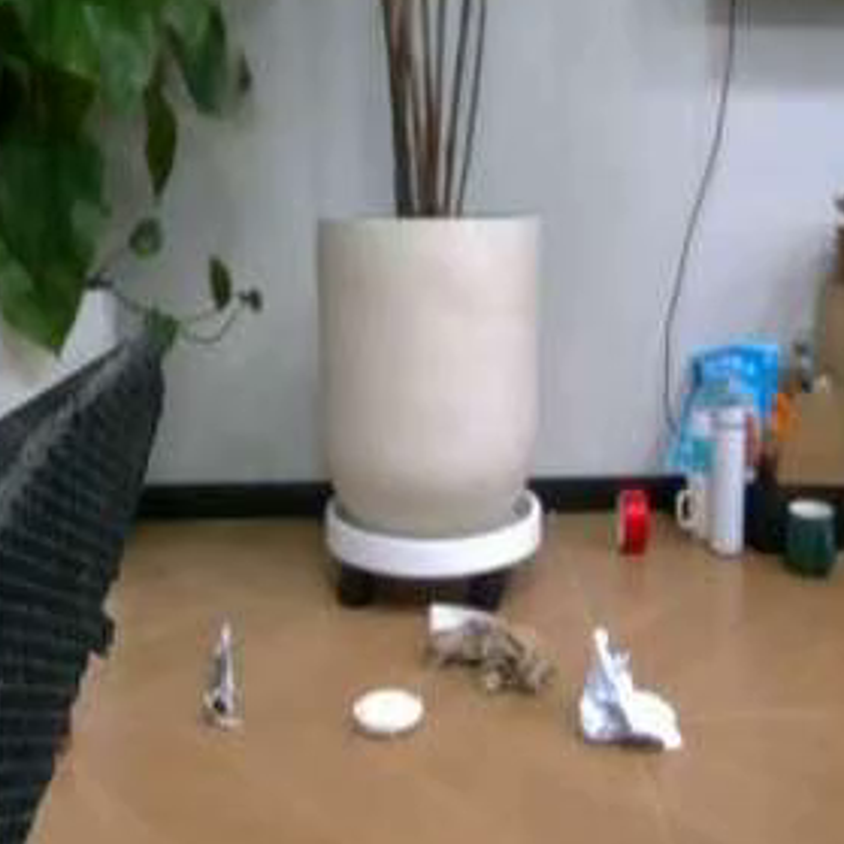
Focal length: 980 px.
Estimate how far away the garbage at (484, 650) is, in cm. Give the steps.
Real size ≈ 19.1 cm
Opposite edges: (431, 629), (549, 676)
Apparent size = √((549 − 431)² + (676 − 629)²) = 127 px
Depth = focal length × real size ÷ apparent size = 980 × 19.1 ÷ 127 = 147.4 cm
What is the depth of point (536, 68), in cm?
201.9
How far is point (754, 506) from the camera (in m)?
1.857
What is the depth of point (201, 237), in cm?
204.0
